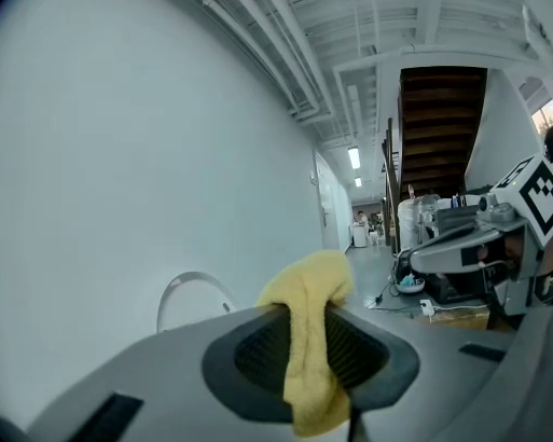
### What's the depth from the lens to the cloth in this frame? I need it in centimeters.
Relative to the camera, the cloth sits at a depth of 9.7 centimetres.

